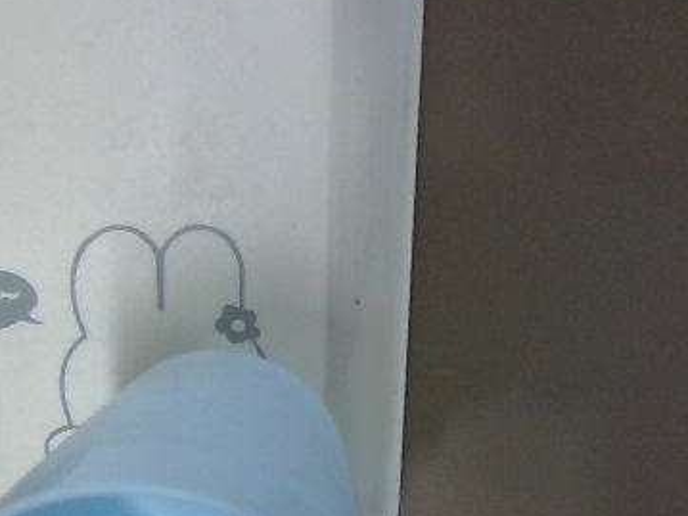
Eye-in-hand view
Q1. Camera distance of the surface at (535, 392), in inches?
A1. That's 8.7 inches.

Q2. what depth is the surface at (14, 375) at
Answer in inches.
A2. It's roughly 8.5 inches from the lens.

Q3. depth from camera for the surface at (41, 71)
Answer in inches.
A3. Its depth is about 7.9 inches.

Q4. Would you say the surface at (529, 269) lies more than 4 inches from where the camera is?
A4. yep

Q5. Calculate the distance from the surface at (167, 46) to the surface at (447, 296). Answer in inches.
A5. Approximately 3.4 inches.

